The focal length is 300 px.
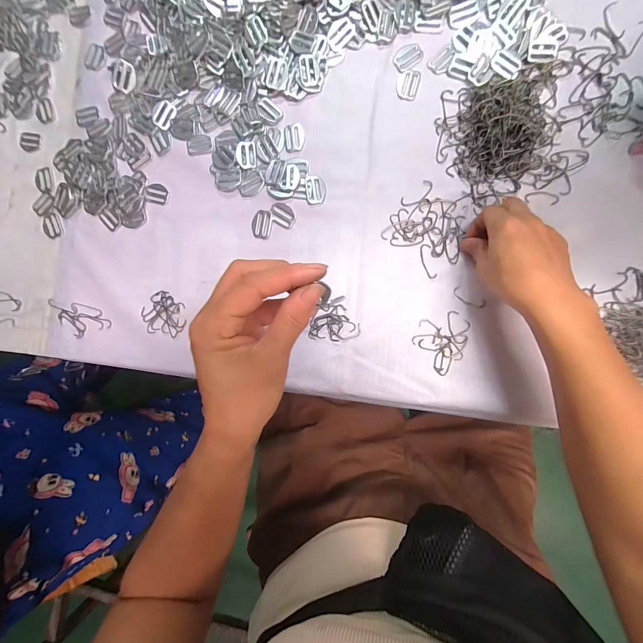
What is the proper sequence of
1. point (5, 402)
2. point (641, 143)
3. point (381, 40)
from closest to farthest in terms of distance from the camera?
point (641, 143) < point (381, 40) < point (5, 402)

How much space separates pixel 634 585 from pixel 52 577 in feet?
2.161

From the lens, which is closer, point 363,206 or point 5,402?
point 363,206

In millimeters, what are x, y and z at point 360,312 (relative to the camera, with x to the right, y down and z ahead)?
(45, -10, 344)

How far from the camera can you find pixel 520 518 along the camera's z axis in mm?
373

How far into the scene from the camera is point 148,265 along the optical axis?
0.378 metres

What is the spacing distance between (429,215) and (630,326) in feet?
0.767

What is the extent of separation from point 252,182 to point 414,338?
26.5cm

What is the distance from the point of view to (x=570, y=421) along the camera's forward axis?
0.755ft

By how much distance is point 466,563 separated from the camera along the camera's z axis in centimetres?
24.5

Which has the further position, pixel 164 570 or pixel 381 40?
pixel 381 40

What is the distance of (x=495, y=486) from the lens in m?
0.397

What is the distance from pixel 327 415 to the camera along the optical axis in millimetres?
414

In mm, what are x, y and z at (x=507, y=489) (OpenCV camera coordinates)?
(249, 225, 396)

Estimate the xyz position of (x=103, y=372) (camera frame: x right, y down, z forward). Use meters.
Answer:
(-0.508, 0.118, 0.699)

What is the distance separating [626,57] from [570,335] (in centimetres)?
33.1

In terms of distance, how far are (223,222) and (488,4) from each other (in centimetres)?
38.1

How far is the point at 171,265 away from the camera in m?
0.379

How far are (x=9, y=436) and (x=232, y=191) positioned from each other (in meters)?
0.526

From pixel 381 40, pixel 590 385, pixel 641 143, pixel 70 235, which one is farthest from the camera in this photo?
pixel 70 235

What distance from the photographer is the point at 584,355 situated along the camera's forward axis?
8.64 inches

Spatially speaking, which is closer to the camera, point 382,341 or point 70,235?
point 382,341

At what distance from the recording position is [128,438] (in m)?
0.535
